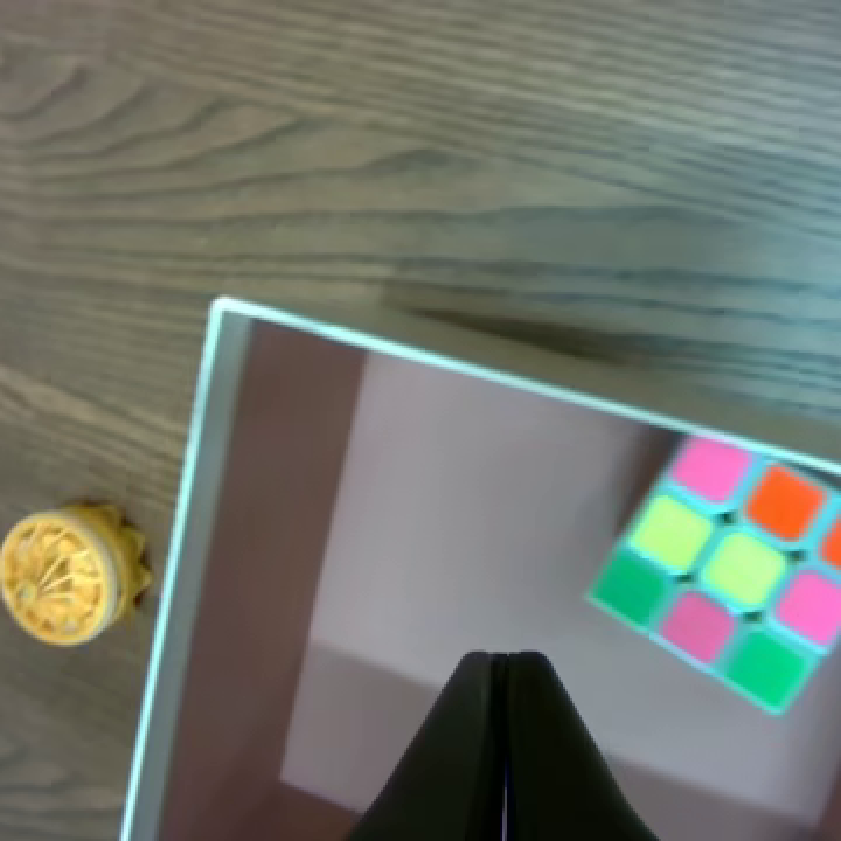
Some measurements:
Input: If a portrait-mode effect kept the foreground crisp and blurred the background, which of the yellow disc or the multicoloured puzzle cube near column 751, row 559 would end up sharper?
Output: the multicoloured puzzle cube
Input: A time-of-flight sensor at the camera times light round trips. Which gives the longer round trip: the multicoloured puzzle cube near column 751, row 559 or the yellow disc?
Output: the yellow disc
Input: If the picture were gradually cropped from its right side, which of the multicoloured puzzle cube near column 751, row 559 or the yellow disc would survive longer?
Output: the yellow disc
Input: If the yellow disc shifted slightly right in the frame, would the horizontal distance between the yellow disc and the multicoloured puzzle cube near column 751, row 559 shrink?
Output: yes
